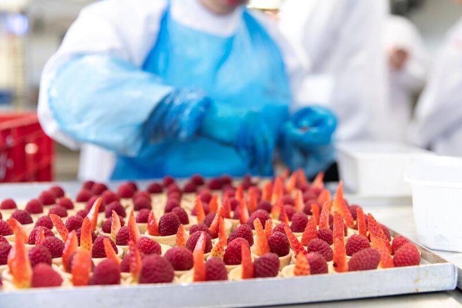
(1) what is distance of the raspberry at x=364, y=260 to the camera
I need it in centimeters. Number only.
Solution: 51.6
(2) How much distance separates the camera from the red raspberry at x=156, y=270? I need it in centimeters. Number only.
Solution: 49.3
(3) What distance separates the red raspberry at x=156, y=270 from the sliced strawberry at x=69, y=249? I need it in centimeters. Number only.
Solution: 6.9
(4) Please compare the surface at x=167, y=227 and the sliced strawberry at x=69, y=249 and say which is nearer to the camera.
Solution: sliced strawberry at x=69, y=249
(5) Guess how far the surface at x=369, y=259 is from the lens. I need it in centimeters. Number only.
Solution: 51.6
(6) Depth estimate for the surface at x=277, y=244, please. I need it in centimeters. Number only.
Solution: 56.0
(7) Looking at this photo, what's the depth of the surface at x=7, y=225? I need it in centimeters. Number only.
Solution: 60.0
